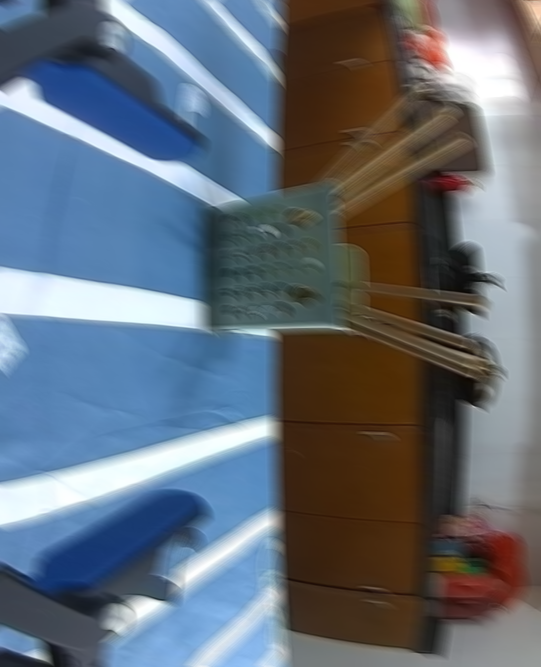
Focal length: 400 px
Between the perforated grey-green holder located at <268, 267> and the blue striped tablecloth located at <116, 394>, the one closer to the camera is the blue striped tablecloth.
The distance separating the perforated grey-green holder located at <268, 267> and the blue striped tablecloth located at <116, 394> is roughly 0.6ft.
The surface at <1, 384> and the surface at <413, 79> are 6.9ft apart.
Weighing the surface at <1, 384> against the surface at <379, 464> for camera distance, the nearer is the surface at <1, 384>.
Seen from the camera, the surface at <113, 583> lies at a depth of 0.2ft.
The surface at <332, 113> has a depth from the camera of 5.0ft.
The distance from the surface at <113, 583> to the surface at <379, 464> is 5.1ft.
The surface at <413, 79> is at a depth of 5.3ft.
